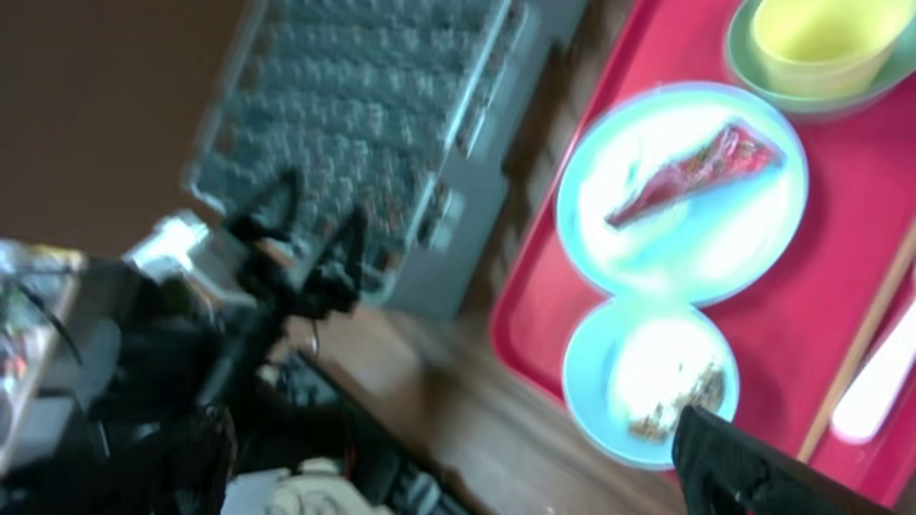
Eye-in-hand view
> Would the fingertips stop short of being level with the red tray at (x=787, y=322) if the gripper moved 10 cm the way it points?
yep
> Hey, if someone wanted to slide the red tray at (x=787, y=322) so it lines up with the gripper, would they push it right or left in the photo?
left
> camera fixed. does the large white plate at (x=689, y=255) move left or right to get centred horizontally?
left
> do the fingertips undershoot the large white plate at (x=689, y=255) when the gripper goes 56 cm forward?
nope
